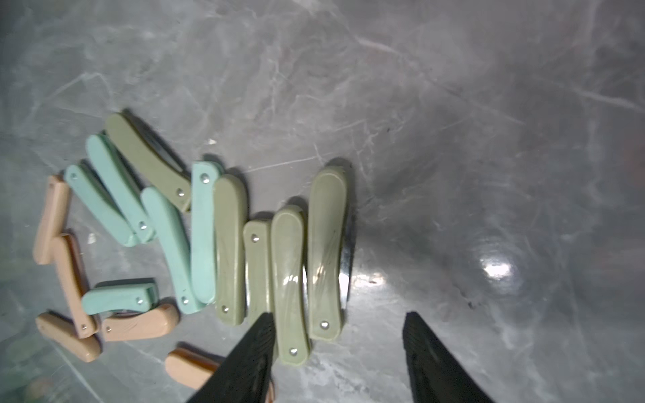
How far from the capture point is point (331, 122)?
132mm

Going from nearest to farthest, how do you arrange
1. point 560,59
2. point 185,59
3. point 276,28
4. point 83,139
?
point 560,59, point 276,28, point 185,59, point 83,139

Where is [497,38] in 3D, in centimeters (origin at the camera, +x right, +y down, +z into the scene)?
(7.5, -6.8, 10.3)

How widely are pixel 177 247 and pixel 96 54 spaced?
16.8 centimetres

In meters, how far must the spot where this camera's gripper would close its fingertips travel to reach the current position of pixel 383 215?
0.059

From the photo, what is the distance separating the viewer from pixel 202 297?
0.171m

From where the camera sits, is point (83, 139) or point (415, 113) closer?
point (415, 113)

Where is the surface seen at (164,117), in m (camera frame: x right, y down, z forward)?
(-0.129, -0.057, 0.173)

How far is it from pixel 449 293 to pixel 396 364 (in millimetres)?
53

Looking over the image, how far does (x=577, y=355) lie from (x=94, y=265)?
0.371 m

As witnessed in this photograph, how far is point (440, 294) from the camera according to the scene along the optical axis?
122 millimetres

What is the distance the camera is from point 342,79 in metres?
0.127

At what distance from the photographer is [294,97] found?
0.451 feet

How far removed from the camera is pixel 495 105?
10.6 cm

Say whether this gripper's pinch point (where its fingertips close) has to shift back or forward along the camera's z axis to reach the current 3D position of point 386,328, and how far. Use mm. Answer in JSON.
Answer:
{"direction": "forward", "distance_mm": 39}

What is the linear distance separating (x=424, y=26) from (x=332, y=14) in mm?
50

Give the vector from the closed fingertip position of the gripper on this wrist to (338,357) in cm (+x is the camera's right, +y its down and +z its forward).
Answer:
(0.3, 4.7, 5.1)

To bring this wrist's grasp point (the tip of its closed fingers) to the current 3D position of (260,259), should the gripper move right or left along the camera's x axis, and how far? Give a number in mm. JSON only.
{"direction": "left", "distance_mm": 48}

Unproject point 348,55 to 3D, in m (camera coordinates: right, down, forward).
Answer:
(0.009, -0.073, 0.125)

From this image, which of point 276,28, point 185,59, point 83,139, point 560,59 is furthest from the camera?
point 83,139

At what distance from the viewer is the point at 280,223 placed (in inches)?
5.38

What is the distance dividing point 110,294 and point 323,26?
0.901ft

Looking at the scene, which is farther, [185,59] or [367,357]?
[185,59]

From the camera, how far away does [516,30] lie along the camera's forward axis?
0.101 metres

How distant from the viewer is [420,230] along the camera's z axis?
122 mm
